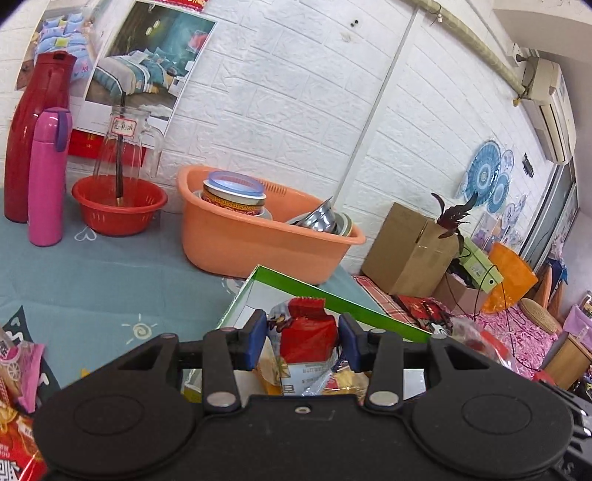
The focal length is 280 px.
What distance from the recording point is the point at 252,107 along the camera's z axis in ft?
1.640

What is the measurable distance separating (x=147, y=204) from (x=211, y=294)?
24.5 centimetres

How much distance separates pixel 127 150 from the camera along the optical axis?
14.62 inches

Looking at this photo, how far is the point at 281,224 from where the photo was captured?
360mm

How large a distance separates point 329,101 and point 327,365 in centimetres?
58.8

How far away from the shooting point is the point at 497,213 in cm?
113.5

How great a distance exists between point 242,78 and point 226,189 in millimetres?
255

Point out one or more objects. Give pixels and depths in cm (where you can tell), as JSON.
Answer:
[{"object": "orange basin", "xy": [259, 237], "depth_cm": 37.0}, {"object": "red bowl", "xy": [123, 222], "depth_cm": 35.9}, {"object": "cardboard box", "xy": [407, 252], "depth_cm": 73.1}, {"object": "green snack box", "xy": [331, 298]}]

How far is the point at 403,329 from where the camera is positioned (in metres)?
0.350

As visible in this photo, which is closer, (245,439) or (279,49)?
(245,439)

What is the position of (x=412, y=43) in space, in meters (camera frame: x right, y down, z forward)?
(0.290, -0.557, 0.529)

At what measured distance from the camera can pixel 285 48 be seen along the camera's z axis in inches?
17.82

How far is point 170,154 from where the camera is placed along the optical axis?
0.479m

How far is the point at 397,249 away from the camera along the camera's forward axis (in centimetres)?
76.2

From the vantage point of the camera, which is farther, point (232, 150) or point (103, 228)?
point (232, 150)

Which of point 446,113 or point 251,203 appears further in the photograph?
point 446,113

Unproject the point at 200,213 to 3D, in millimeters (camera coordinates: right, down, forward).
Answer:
(-136, -53, 344)

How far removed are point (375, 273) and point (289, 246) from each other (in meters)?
0.493
